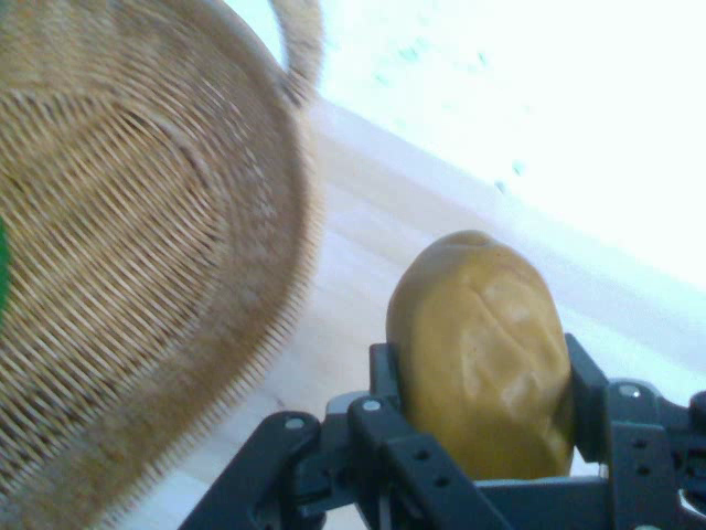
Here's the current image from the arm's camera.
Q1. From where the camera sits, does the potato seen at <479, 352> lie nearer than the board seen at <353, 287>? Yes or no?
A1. Yes

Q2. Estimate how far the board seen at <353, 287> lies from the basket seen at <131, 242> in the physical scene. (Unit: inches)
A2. 5

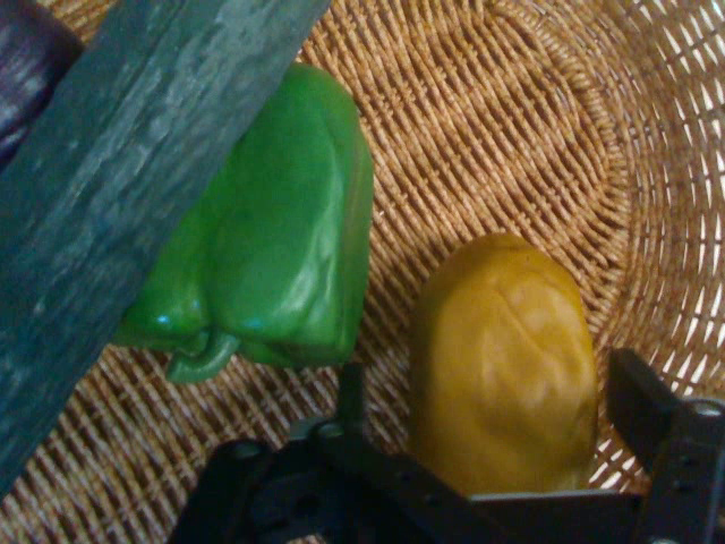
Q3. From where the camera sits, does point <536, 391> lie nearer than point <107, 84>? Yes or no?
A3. No

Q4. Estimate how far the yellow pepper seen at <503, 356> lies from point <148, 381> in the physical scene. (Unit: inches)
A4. 4

